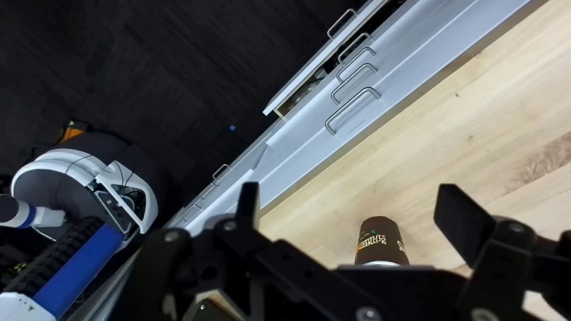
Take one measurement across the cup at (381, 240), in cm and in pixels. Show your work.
Actual size ≈ 6.4 cm
Edges: (357, 240), (402, 240)
Apparent size = 402 - 357 = 45 px
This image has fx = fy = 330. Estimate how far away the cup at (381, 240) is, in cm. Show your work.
Depth = focal length · actual size / apparent size = 330 · 6.4 / 45 = 46.9 cm
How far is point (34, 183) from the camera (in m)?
1.424
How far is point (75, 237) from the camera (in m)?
1.361
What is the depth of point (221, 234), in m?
0.109
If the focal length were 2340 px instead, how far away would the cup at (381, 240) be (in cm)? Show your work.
Depth = focal length · actual size / apparent size = 2340 · 6.4 / 45 = 332.8 cm
